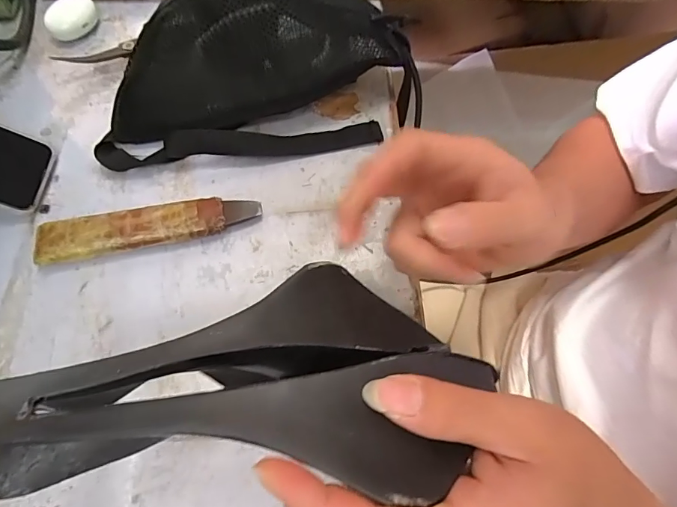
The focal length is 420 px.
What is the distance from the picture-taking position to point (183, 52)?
366 mm

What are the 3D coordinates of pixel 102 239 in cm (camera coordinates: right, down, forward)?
(-19.6, -1.1, 33.1)

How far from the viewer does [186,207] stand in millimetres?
351

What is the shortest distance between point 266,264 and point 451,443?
8.56 inches

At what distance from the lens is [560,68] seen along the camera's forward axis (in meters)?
0.91

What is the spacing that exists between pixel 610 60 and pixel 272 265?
0.89m

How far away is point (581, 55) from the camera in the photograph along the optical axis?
89.6 cm

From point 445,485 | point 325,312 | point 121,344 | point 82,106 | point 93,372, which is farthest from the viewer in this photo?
point 82,106

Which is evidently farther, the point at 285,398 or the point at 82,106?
the point at 82,106

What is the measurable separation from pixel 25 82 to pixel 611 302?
2.003ft

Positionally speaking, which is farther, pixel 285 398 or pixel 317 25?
pixel 317 25

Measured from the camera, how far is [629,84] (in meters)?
0.41

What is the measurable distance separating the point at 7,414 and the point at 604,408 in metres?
0.40

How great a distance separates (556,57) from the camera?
2.919 feet

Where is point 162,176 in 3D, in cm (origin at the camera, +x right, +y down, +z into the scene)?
(-16.6, -7.0, 38.3)

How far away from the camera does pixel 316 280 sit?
0.24 m

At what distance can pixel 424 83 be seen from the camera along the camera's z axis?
852mm

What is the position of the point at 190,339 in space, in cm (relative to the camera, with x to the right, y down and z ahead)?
(-7.3, 4.3, 19.7)

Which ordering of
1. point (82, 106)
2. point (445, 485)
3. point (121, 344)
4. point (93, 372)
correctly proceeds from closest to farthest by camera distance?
1. point (445, 485)
2. point (93, 372)
3. point (121, 344)
4. point (82, 106)

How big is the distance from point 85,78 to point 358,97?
0.29 m

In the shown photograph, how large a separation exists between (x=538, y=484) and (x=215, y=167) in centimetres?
34.2

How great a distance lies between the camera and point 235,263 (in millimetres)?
347
